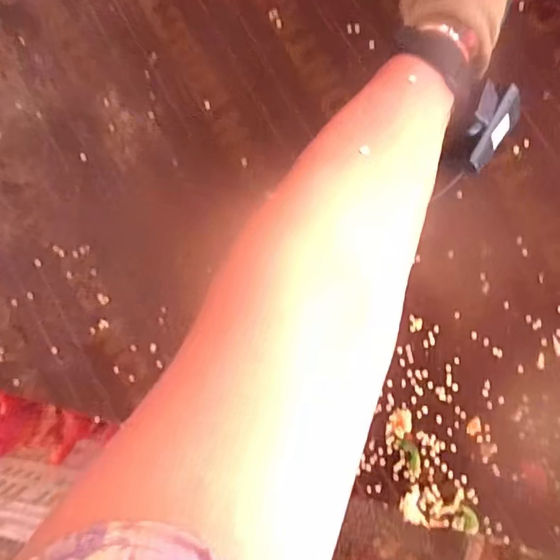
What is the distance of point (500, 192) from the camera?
0.385 meters

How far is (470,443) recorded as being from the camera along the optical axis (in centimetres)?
41.2

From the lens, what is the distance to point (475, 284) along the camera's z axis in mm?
400

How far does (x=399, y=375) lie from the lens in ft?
1.397

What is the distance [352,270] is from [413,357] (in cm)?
22.7

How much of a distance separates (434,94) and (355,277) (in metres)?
0.124

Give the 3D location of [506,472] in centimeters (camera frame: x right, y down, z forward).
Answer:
(19.7, 16.3, 40.5)

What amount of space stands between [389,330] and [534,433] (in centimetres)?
25.9

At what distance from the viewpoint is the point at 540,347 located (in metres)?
0.389

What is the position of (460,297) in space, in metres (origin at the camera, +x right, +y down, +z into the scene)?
(0.163, 0.015, 0.404)

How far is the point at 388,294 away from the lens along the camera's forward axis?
0.754ft

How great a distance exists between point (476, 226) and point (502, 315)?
81 mm

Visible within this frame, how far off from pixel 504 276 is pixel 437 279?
5.8cm

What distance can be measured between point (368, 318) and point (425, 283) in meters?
0.205

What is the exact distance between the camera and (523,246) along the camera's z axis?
385 mm

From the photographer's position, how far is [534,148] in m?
0.373

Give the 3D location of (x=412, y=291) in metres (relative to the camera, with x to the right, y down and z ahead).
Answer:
(0.121, 0.009, 0.412)

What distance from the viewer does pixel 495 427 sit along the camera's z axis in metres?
0.406
